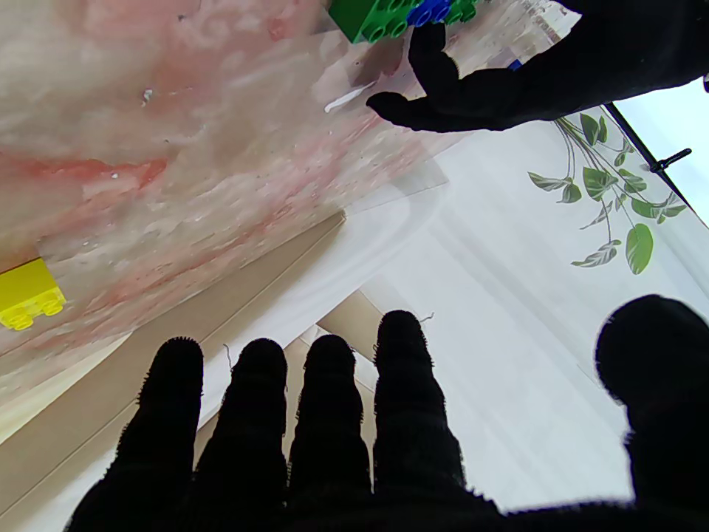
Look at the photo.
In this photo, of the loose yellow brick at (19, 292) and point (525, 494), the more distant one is point (525, 494).
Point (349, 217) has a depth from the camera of 67.0 centimeters.
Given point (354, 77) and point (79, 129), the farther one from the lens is point (354, 77).
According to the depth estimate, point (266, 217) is 40.6 centimeters from the camera.
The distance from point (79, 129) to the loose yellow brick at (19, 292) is 10.8 centimeters.
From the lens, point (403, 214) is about 71.4 centimeters away.
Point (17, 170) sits 14.4 centimeters from the camera.
